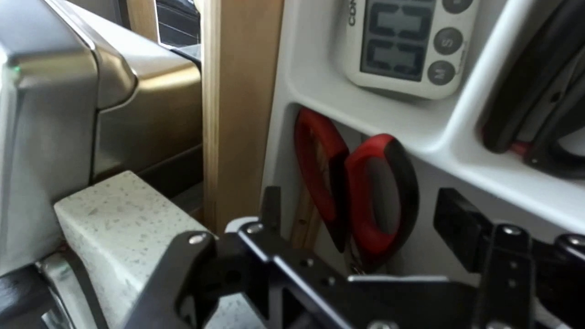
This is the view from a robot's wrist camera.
How far is the timer at (397, 46) from where the picture was taken?
A: 34.3 centimeters B: 17.3 centimeters
=> B
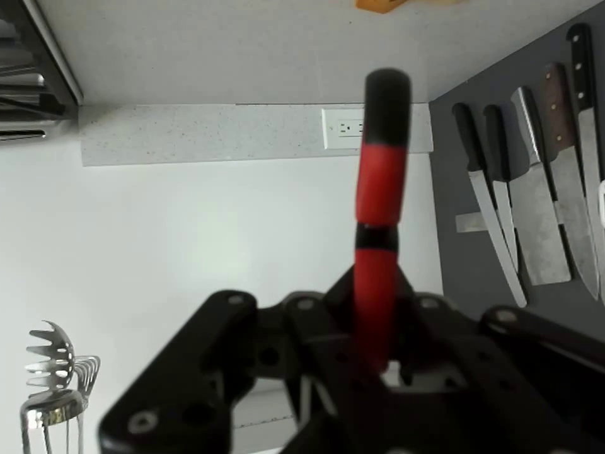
How far is the spot at (311, 428) from where the picture was taken?
A: 4.3 centimeters B: 1.1 centimeters C: 8.5 centimeters D: 2.2 centimeters
=> C
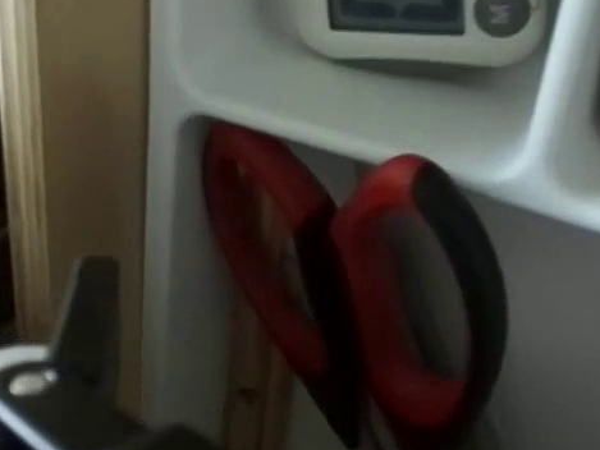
How far is the white plastic tray at (582, 189) from where the picture was taken?
A: 10.2 centimeters B: 4.9 centimeters C: 21.3 centimeters
=> C
